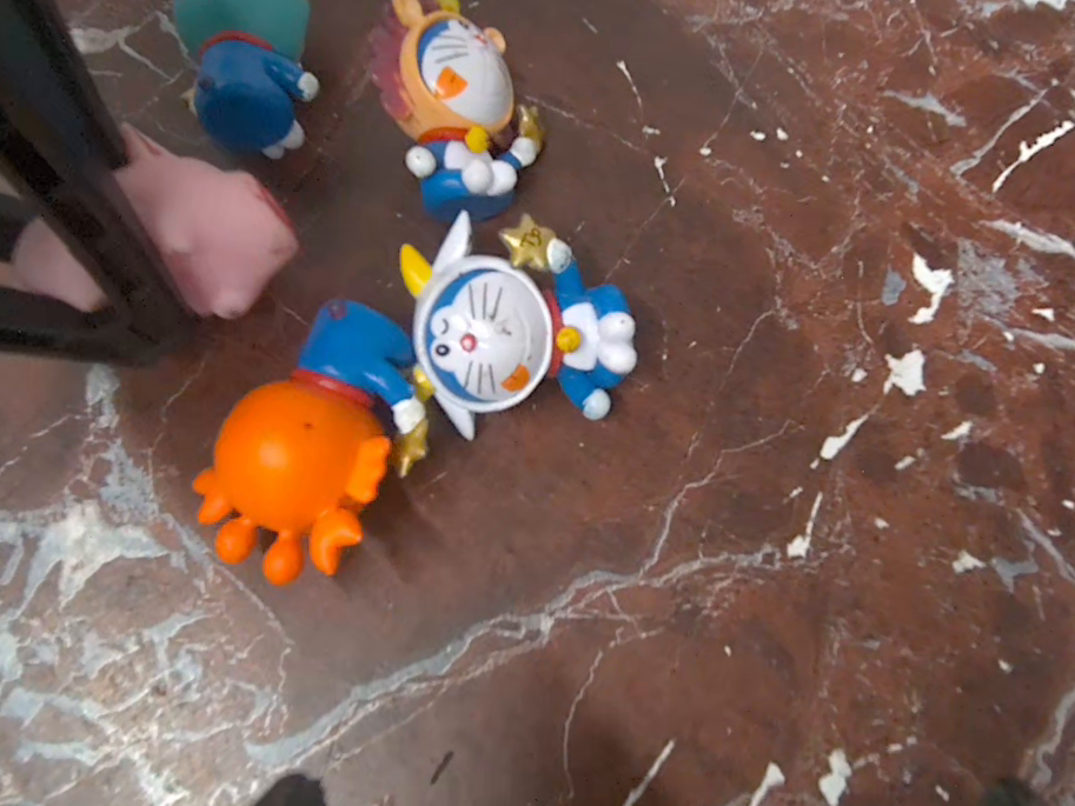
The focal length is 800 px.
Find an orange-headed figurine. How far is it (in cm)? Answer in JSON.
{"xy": [303, 448], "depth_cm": 14.3}
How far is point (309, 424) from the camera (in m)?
0.145
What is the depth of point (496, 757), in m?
0.150
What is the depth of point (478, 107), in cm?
17.8
